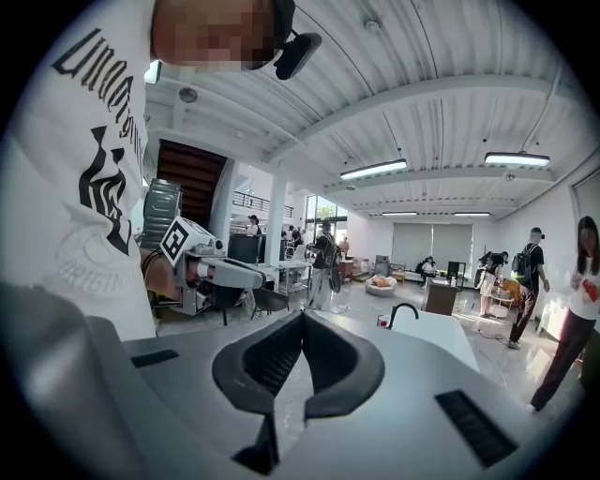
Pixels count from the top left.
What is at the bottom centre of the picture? It is a gripper with two black jaws.
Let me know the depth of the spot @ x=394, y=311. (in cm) 93
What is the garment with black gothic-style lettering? A white T-shirt
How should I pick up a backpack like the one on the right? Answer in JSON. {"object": "backpack", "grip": "top loop or both shoulder straps", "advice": "check it is closed, then lift it slowly"}
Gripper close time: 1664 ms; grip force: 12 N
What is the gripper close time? 1664 ms
